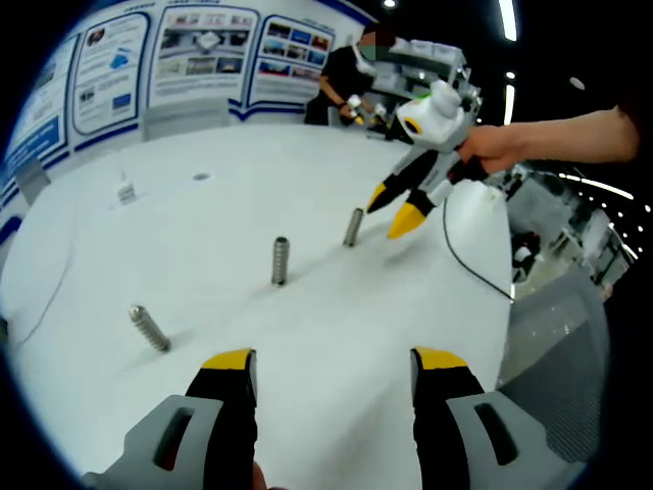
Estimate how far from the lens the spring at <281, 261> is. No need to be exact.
I'd say 20 centimetres.
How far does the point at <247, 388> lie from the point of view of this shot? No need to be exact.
Its depth is about 7 centimetres.
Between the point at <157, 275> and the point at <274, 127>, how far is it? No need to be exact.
I get 98 centimetres.
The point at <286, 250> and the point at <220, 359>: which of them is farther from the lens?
Probably the point at <286, 250>.
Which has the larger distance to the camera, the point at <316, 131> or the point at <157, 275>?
The point at <316, 131> sits farther back.
